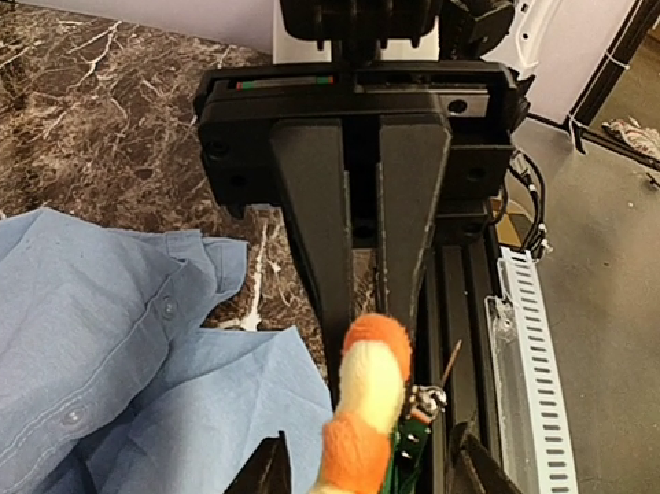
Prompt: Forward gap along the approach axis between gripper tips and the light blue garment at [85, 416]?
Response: 0.057 m

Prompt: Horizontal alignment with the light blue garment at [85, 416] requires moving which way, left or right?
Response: Left

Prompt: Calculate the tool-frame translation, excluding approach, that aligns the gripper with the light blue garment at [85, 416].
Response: Left by 0.118 m, down by 0.065 m

